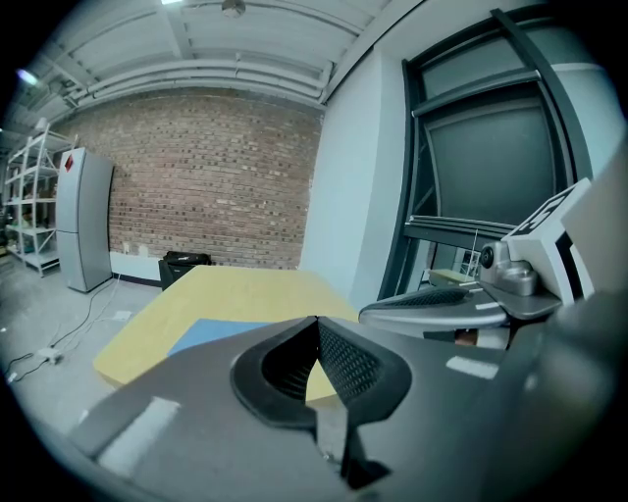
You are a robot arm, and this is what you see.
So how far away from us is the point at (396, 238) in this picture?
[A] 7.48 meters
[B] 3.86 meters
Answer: B
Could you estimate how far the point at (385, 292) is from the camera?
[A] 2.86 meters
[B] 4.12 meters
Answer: B
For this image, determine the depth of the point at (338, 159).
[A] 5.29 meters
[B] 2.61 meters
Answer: A
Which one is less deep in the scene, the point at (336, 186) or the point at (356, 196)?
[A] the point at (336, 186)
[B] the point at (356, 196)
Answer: B
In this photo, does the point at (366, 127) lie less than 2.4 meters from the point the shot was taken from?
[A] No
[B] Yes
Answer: A
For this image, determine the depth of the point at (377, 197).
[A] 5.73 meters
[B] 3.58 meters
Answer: B
